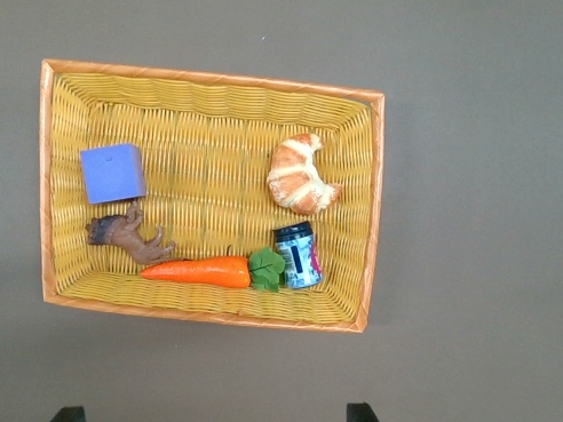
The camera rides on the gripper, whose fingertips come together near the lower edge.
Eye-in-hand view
State whether the yellow wicker tray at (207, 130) appears left or right of the gripper. Return JSON. Answer: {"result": "left"}
Where does the purple cube sit laterally compared with the fingertips in metres? Return JSON. Count right as positive. Answer: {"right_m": -0.140}
In the wrist camera image, does the gripper need to move up or down to point straight at the purple cube? Return JSON. Answer: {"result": "up"}
My fingers vs the croissant: how far apart, left to right in metres? Return JSON. Count right as positive. Answer: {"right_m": 0.072}
